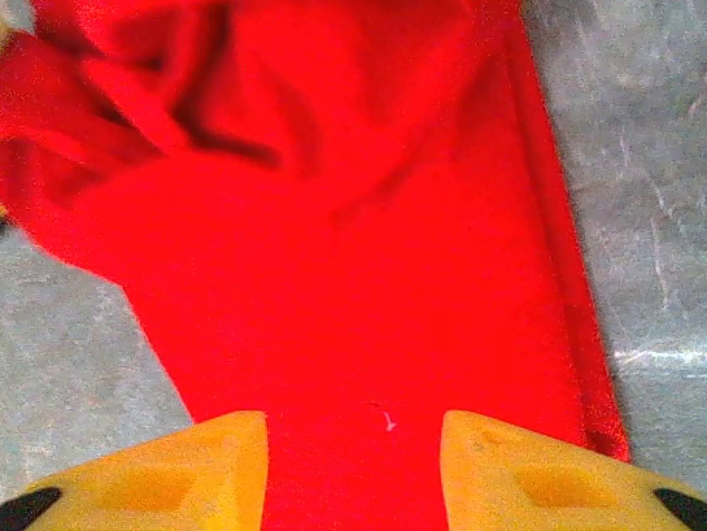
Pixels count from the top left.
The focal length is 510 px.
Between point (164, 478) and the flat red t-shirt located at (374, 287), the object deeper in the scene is the flat red t-shirt located at (374, 287).
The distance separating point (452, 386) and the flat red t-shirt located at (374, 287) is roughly 40 millimetres.
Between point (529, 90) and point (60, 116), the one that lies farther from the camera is point (60, 116).
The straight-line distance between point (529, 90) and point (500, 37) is 16 millimetres.
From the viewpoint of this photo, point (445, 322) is 158 millimetres away.
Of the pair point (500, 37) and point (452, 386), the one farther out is point (452, 386).
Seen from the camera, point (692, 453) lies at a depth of 150 millimetres.
